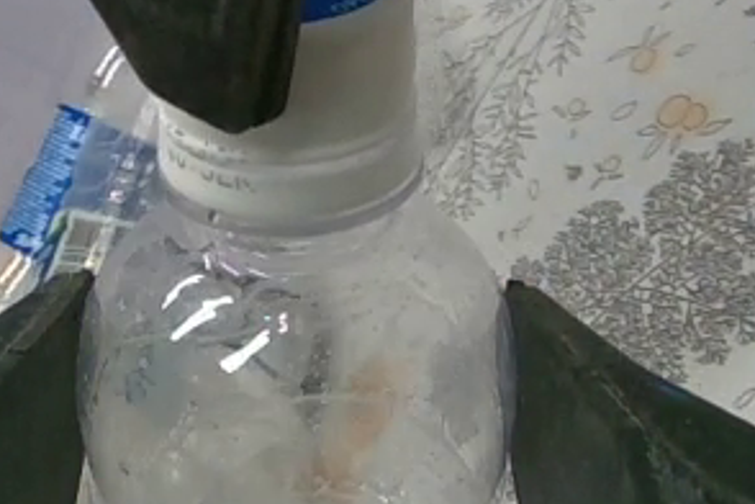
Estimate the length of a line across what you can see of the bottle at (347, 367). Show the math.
True span ≈ 5.6 cm
Opposite edges: (80, 367), (509, 367)
Span in pixels = 509 - 80 = 429 px
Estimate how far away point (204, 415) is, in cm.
11.8
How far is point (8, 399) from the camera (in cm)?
10.6
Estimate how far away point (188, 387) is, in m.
0.119
